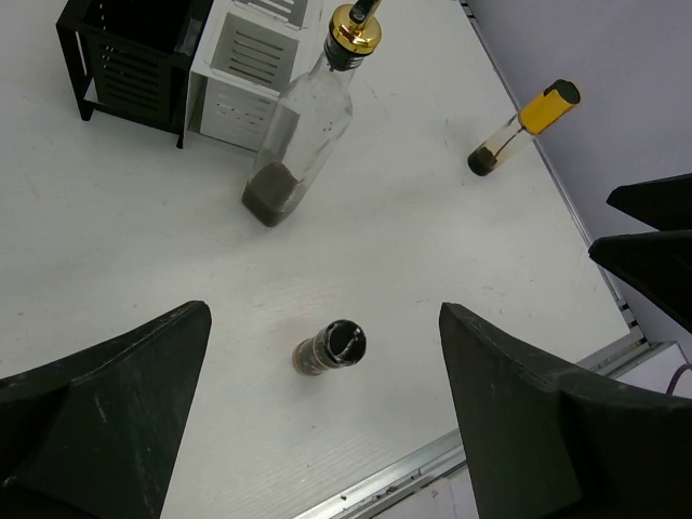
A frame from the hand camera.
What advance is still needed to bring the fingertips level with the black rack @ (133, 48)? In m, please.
0.296 metres
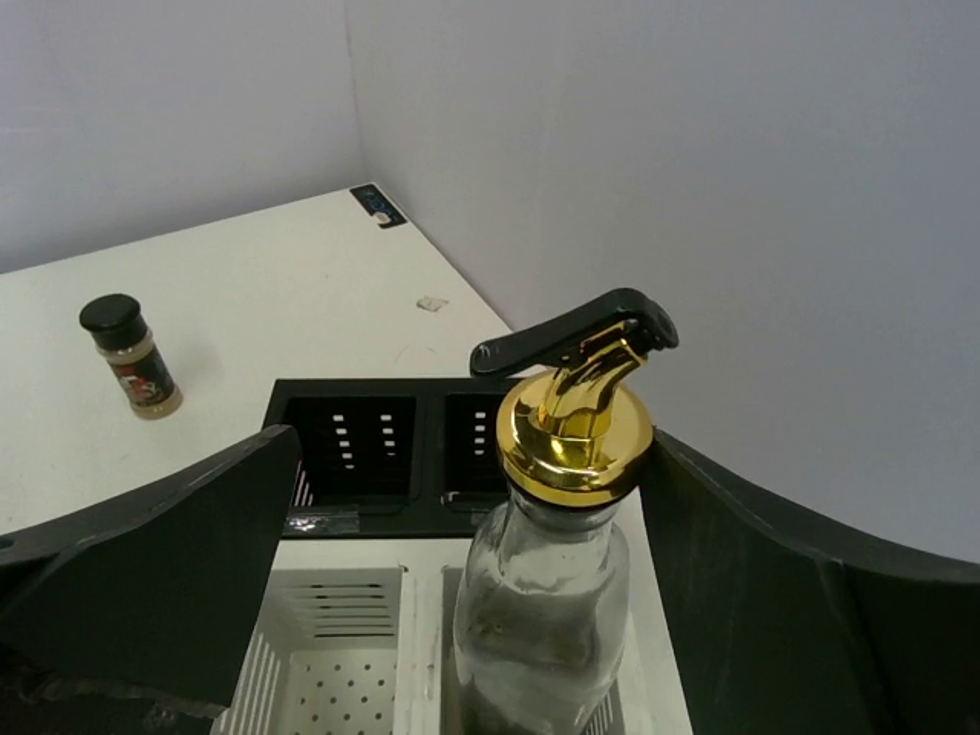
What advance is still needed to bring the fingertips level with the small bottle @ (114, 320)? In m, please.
0.223 metres
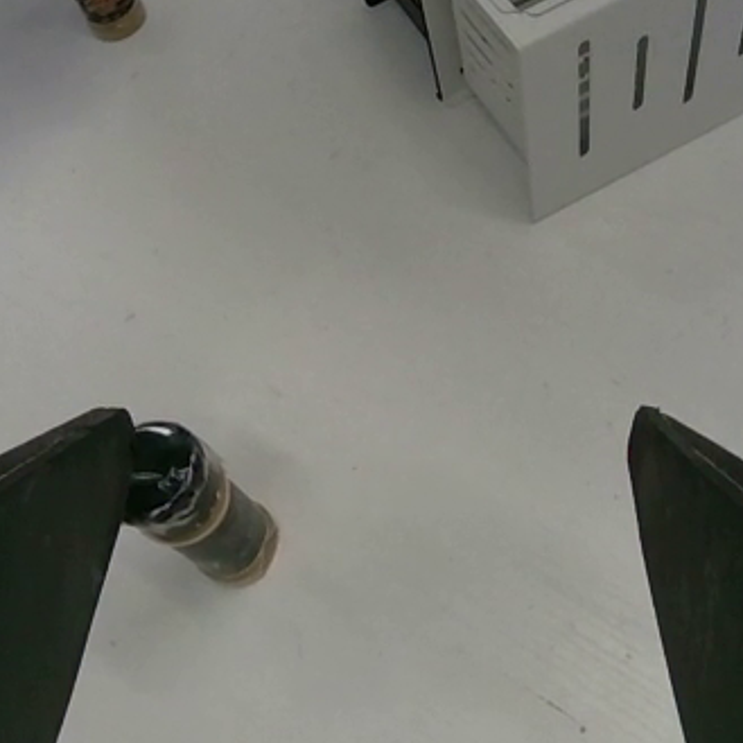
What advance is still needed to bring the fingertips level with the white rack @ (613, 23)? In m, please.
0.266 metres
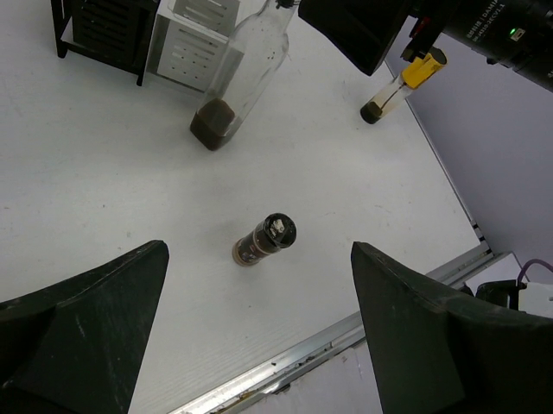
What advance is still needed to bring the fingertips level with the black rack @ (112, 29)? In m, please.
0.351 metres
